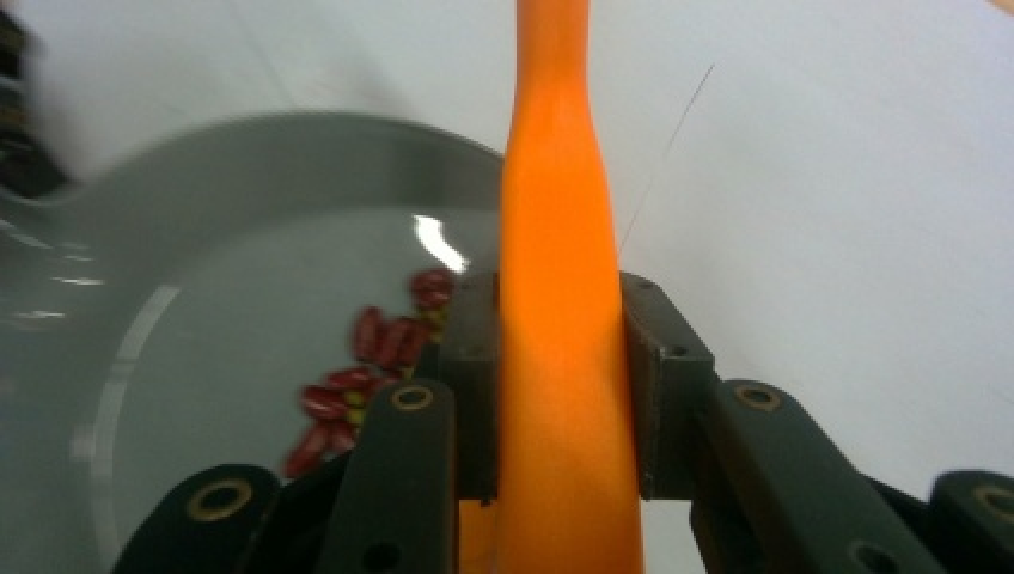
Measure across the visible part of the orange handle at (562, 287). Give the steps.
Physical size ≈ 2.1 cm
Endpoints: (501, 287), (618, 287)
Apparent size = 618 − 501 = 117 px
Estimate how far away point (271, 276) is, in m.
0.177
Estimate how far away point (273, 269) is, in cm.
17.8
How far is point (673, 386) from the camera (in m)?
0.075
